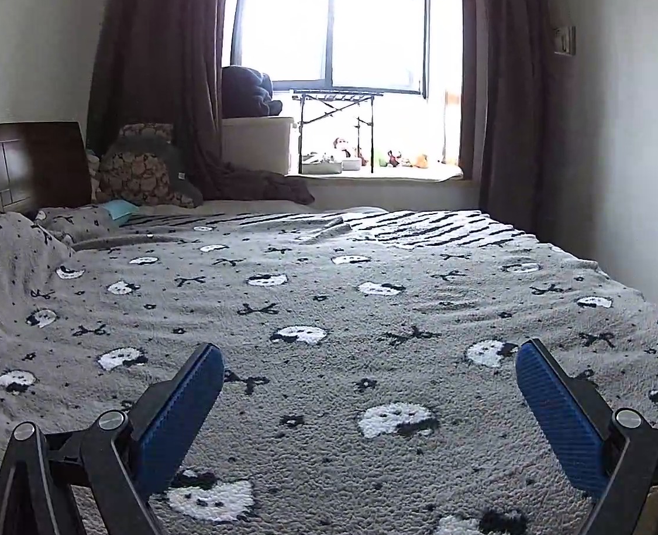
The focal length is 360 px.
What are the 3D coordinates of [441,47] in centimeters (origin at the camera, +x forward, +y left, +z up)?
(197.9, -71.5, 145.3)

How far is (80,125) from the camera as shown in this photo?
4.702ft

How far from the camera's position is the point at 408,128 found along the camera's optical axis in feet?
7.924

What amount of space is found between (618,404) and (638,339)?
221 mm

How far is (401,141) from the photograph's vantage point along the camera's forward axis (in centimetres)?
245.0

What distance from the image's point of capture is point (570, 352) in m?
0.485

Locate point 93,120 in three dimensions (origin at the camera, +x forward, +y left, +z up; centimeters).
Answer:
(149.8, 128.3, 73.3)

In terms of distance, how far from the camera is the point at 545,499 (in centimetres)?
25.0

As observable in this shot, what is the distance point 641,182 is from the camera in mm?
1102

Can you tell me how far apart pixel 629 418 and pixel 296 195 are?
1765 millimetres

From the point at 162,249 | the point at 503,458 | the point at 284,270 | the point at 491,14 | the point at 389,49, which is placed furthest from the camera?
the point at 389,49

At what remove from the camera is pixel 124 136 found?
1542mm

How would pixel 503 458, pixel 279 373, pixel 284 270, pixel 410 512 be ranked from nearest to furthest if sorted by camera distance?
pixel 410 512 < pixel 503 458 < pixel 279 373 < pixel 284 270

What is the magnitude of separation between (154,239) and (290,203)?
29.44 inches

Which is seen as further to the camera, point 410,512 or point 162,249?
point 162,249

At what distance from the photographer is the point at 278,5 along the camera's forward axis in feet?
6.898

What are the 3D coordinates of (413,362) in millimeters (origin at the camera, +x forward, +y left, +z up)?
(511, -122, -141)

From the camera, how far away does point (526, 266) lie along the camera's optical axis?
2.700ft

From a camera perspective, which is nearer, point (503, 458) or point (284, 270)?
point (503, 458)

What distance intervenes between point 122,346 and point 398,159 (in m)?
2.308

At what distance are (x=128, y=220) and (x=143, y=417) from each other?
152.2 cm

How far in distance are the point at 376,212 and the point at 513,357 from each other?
1.092m

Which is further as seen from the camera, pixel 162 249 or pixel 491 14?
pixel 491 14
